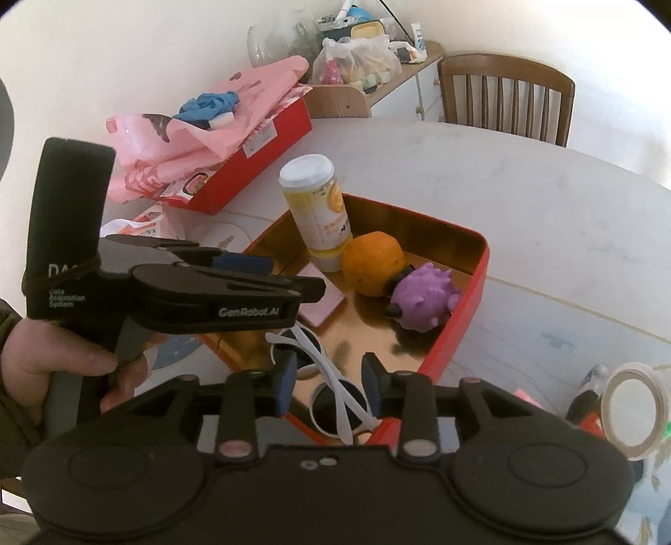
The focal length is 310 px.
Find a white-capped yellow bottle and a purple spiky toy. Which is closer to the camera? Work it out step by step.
White-capped yellow bottle: at (310, 188), depth ≈ 22.6 cm
Purple spiky toy: at (425, 297), depth ≈ 20.5 cm
Compare the depths: 20.5 < 22.6
Closer to the camera: purple spiky toy
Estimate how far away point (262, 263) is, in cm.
23.6
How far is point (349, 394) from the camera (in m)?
0.205
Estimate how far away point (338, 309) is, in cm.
28.0
